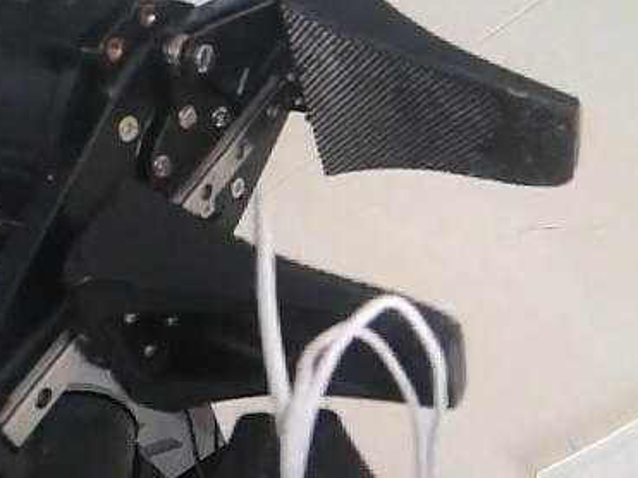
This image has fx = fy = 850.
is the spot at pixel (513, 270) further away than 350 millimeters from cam Yes.
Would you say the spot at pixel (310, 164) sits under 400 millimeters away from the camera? No.
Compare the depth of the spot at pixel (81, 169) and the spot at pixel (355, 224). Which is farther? The spot at pixel (355, 224).
